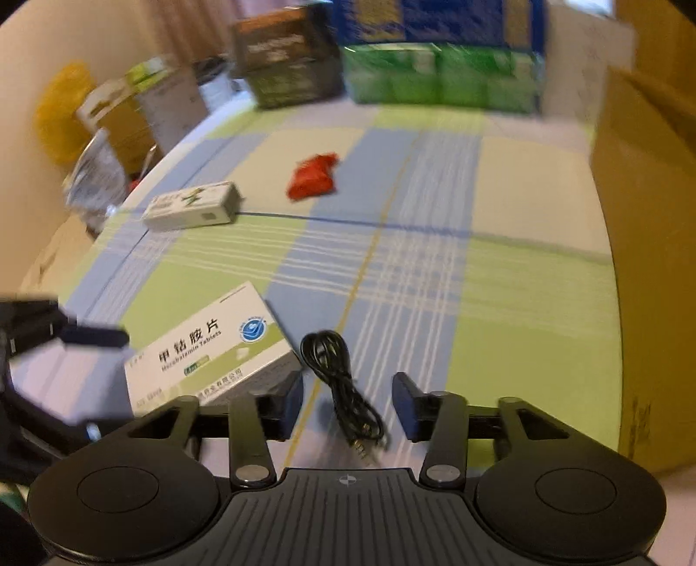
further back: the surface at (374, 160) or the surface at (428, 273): The surface at (374, 160)
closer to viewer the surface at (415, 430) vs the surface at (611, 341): The surface at (415, 430)
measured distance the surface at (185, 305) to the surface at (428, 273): 20.1 cm
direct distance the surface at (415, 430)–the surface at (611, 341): 17.8 cm
